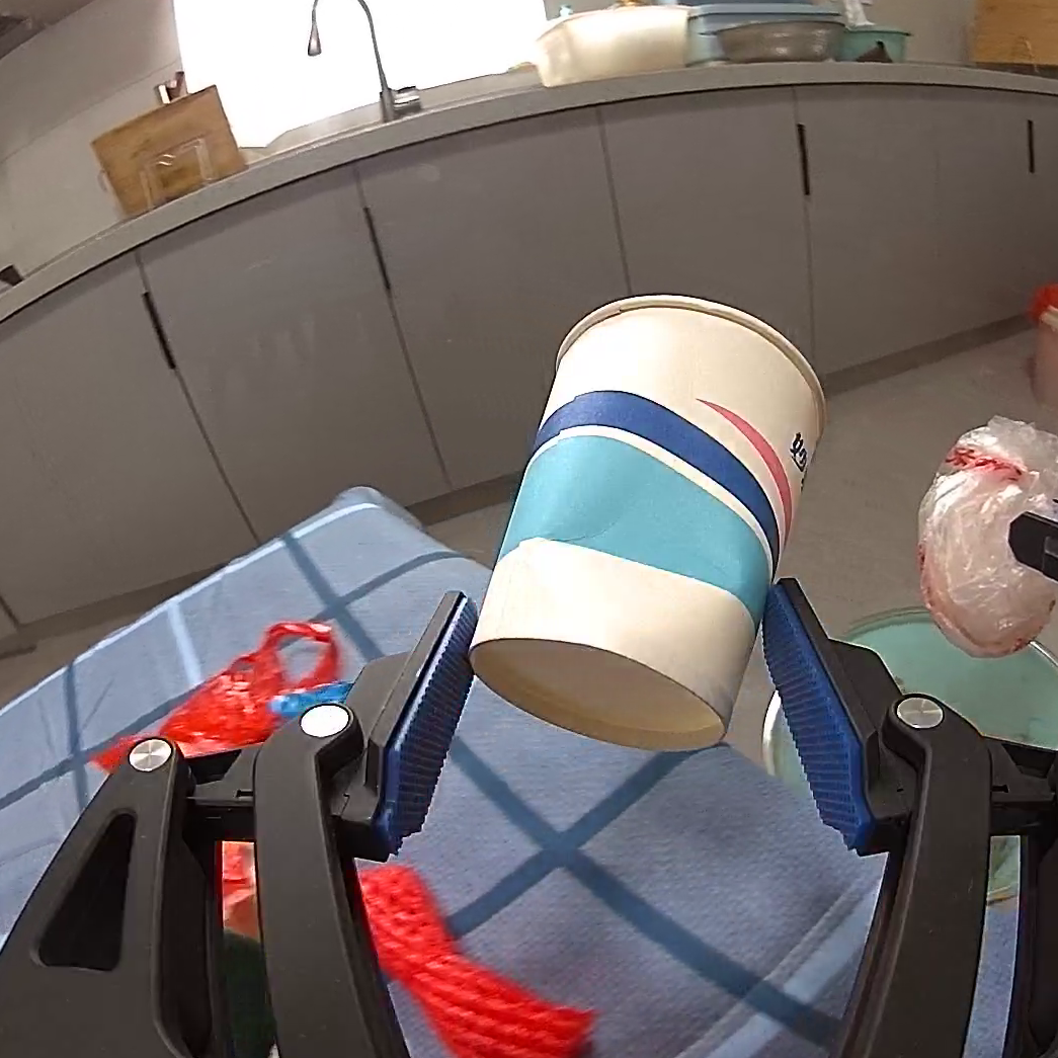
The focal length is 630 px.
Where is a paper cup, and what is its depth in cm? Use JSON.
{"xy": [661, 506], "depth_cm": 11.1}
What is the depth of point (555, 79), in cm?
108.4
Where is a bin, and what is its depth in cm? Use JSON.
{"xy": [1056, 688], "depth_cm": 31.7}
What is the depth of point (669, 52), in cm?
99.5
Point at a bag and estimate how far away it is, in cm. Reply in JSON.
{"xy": [985, 537], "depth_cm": 19.8}
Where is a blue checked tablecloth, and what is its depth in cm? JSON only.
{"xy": [622, 881], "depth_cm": 18.7}
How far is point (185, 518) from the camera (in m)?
1.037
